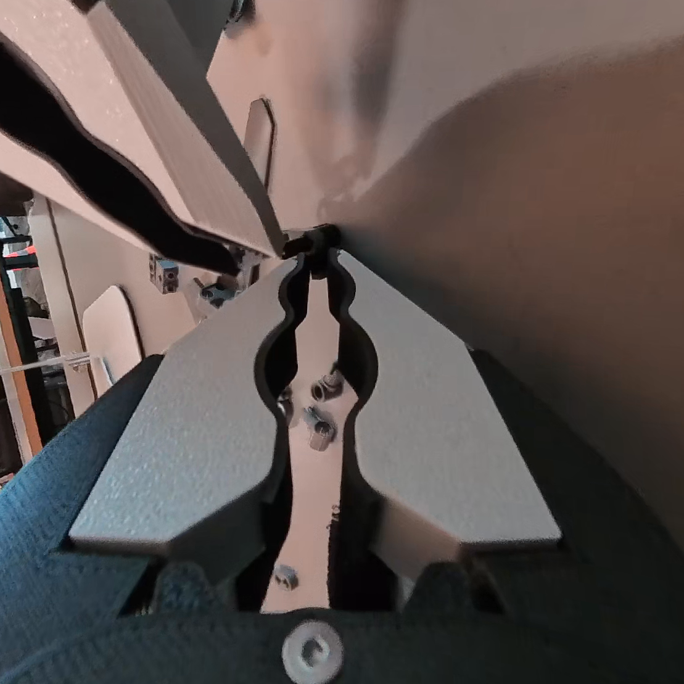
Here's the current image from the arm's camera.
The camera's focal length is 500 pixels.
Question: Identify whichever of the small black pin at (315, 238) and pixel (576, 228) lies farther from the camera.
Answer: The small black pin at (315, 238).

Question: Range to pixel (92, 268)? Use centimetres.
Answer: 39.9 centimetres.

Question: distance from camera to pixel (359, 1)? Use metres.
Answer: 0.122 metres.

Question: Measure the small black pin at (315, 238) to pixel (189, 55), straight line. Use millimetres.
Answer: 61 millimetres.

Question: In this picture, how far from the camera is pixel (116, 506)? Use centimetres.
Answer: 6.7 centimetres.

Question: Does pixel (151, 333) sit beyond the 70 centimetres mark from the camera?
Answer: No.

